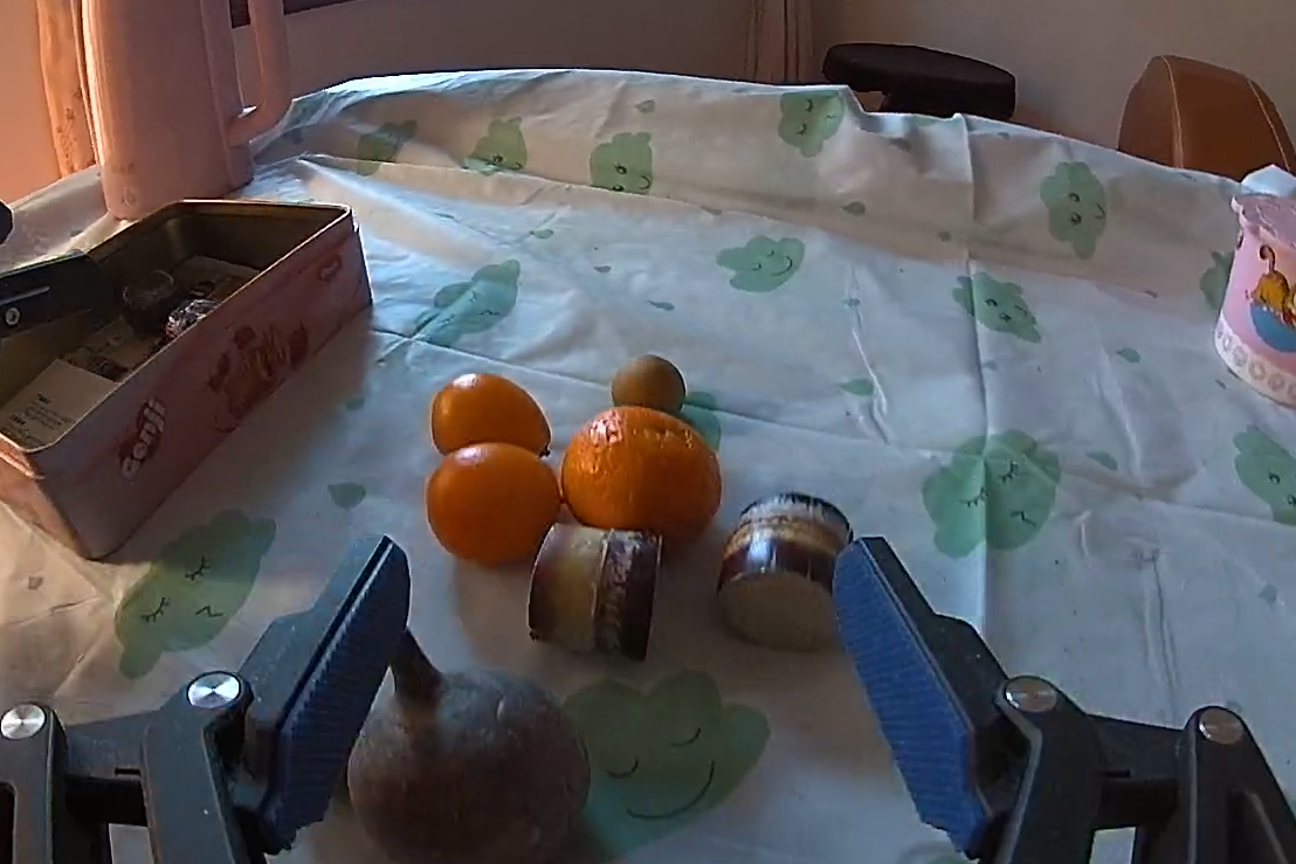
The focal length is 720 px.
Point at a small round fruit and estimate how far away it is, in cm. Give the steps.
Location: (648, 382)
Endpoints: (612, 377), (685, 388)
Size in the image = sqrt((685 - 612)**2 + (388 - 377)**2) = 74 px
Real size ~ 2.6 cm
Depth = focal length * real size / size in the image = 720 * 2.6 / 74 = 25.3 cm
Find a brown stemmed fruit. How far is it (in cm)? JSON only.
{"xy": [470, 788], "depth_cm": 10.9}
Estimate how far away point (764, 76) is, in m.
2.281
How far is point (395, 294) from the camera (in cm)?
34.5
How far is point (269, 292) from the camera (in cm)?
26.9
